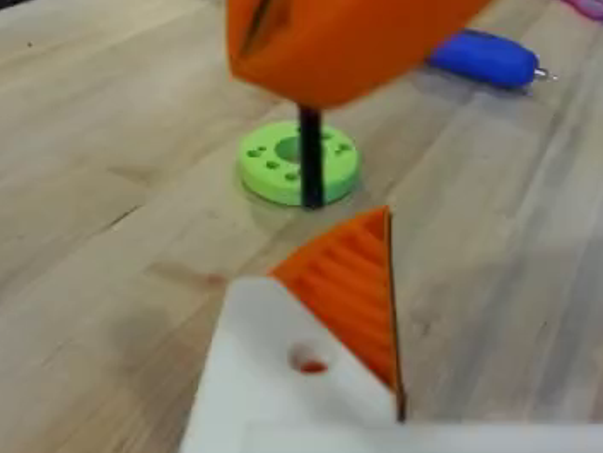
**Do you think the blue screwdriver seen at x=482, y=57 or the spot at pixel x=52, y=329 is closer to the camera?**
The spot at pixel x=52, y=329

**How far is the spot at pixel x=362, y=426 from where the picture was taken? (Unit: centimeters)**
13.2 centimeters

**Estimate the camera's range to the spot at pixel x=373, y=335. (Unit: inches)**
6.5 inches

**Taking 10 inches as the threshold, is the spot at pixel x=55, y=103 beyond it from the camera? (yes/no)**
Yes

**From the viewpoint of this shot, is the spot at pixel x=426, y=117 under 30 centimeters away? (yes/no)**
No

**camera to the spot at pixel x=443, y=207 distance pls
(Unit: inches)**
17.9 inches

